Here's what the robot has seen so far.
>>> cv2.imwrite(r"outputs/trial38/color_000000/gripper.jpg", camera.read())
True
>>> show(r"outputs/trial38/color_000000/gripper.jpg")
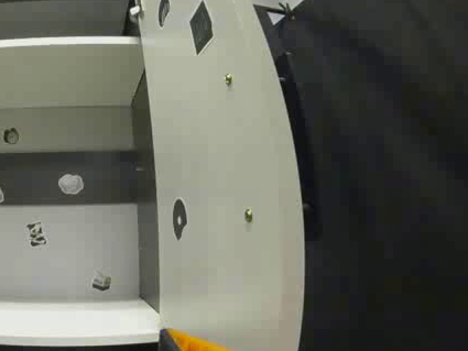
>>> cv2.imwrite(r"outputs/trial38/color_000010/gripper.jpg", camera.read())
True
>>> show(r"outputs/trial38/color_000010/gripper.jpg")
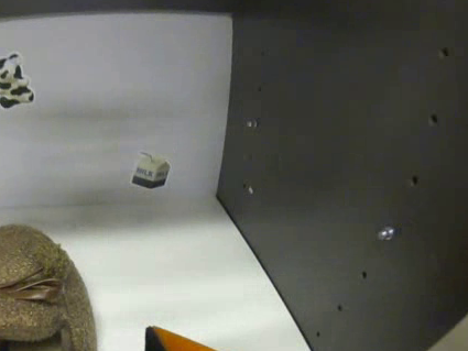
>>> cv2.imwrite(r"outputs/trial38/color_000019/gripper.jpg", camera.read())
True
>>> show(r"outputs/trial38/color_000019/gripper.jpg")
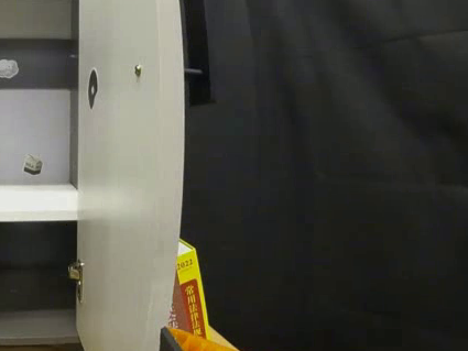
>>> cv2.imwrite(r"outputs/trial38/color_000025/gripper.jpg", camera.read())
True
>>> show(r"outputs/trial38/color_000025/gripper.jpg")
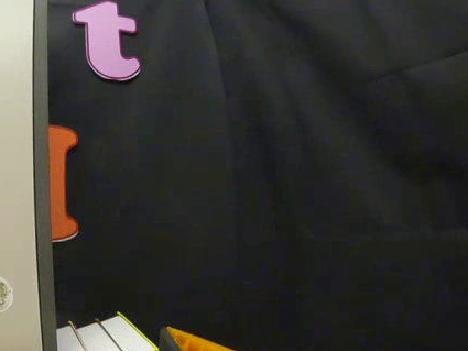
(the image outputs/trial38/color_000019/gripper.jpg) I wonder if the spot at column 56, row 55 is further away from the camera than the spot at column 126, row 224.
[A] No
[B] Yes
B
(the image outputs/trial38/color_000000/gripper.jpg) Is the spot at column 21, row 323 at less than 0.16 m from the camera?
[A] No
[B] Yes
A
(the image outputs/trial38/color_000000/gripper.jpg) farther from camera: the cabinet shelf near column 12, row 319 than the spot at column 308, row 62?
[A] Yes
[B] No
B
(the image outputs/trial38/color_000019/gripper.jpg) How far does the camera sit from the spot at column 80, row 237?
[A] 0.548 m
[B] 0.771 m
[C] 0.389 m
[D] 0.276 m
C
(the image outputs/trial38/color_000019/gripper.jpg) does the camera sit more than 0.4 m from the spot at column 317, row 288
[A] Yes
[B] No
A
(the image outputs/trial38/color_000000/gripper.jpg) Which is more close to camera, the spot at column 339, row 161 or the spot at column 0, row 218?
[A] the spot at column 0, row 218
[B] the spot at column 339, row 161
A
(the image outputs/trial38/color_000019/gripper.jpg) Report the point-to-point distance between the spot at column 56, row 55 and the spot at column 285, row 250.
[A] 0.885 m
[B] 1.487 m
A
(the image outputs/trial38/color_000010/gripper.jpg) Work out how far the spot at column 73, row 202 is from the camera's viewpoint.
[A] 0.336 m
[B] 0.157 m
A
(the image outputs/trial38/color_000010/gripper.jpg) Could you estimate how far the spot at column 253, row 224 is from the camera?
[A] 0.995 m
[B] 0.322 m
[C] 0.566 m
B
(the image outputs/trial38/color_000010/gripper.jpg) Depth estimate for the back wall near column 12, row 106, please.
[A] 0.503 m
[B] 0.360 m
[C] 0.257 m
C
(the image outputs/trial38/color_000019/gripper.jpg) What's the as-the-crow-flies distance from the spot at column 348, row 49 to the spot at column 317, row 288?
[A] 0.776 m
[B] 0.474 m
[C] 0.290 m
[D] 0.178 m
A
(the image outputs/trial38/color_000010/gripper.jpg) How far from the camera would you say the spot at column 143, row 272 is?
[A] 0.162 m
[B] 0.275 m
B
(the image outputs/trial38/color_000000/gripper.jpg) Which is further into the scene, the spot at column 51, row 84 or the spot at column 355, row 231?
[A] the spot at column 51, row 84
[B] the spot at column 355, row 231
B
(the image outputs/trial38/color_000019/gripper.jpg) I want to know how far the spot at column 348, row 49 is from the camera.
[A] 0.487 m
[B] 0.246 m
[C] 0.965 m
C
